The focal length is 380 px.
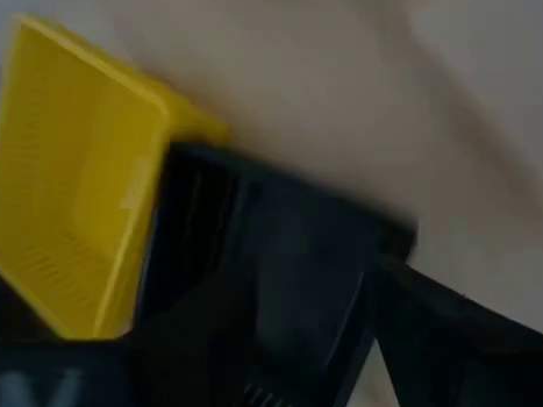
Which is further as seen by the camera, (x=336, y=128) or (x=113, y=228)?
(x=113, y=228)

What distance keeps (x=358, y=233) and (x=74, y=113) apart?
0.20 metres

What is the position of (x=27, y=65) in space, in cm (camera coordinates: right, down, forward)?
(-13.8, -7.8, 21.6)

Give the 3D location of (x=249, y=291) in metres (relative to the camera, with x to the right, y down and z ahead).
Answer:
(-0.005, 0.020, 0.085)

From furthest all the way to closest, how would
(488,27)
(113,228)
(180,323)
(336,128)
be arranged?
(113,228) > (336,128) > (488,27) > (180,323)

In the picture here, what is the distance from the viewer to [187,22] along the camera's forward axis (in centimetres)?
23.0

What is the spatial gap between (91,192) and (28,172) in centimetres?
4.3

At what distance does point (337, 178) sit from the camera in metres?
0.20

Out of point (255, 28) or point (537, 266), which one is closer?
point (537, 266)

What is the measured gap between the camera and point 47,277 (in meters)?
0.25

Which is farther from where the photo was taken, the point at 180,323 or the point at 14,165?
the point at 14,165

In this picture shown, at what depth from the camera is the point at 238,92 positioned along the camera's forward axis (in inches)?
8.70

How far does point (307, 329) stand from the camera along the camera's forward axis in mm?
204

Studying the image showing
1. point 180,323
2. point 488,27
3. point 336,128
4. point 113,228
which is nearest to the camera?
point 180,323

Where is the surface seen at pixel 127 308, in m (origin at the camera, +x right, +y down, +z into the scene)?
(-0.080, 0.059, 0.212)

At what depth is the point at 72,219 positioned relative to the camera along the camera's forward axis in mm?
285

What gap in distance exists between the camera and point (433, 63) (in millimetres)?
171

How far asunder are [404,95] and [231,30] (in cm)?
10.5

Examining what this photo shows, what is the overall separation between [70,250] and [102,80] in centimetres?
12.1

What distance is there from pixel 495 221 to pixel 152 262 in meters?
0.17

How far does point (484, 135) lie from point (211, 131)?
132mm

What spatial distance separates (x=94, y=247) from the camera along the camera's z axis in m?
0.28

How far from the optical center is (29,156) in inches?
9.61
